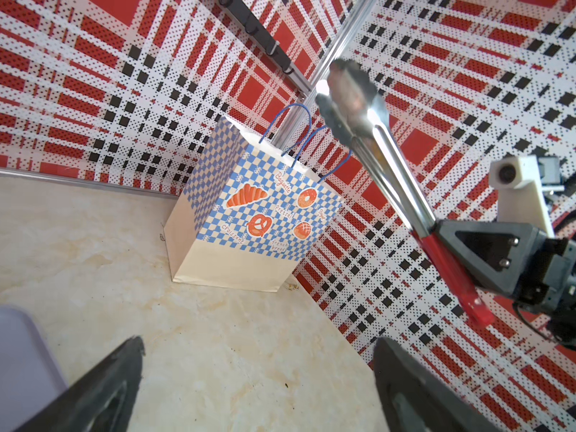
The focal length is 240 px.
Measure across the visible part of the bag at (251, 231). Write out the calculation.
Physical size ≈ 30.1 cm
Edges: (185, 187), (298, 262)
Size in pixels = √((298 − 185)² + (262 − 187)²) = 136 px
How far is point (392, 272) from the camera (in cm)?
65.2
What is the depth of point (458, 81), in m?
0.596
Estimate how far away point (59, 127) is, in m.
0.482
